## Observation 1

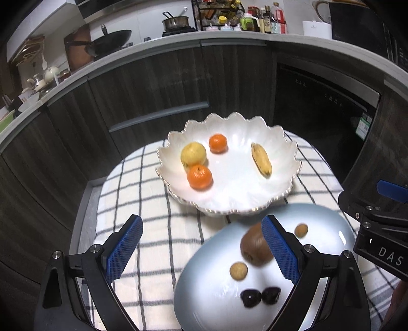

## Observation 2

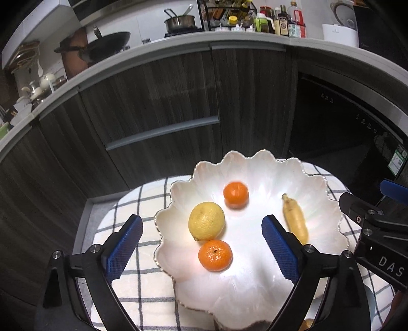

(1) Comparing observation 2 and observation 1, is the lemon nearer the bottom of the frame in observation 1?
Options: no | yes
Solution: no
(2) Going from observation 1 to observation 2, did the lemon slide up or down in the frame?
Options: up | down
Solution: down
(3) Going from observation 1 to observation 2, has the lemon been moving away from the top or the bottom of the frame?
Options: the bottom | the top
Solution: the top
